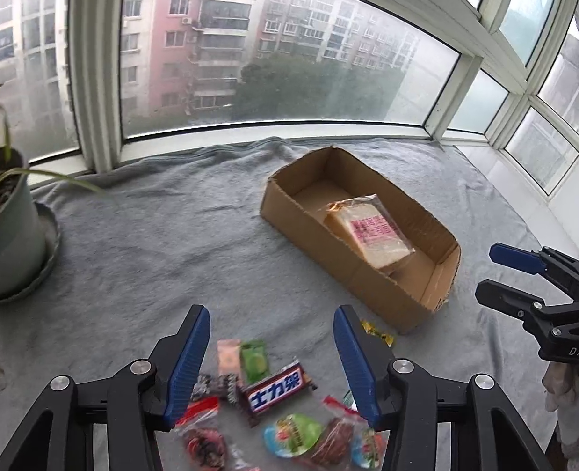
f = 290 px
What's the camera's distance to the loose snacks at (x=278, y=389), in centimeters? 23.1 cm
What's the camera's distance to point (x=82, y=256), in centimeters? 26.8 cm
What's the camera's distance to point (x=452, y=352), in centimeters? 32.6 cm
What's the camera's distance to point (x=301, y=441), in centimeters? 20.3 cm
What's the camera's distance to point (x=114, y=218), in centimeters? 31.5 cm
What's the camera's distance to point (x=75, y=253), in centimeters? 26.7 cm
